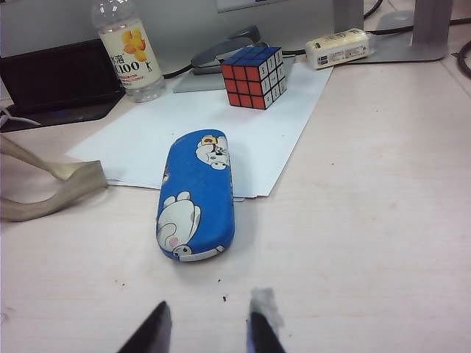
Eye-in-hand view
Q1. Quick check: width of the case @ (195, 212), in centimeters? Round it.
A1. 6 cm

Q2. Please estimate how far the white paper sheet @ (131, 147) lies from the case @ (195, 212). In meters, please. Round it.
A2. 0.21 m

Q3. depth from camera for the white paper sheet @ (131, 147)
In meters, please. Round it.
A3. 0.42 m

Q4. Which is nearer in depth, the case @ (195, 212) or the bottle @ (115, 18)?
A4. the case

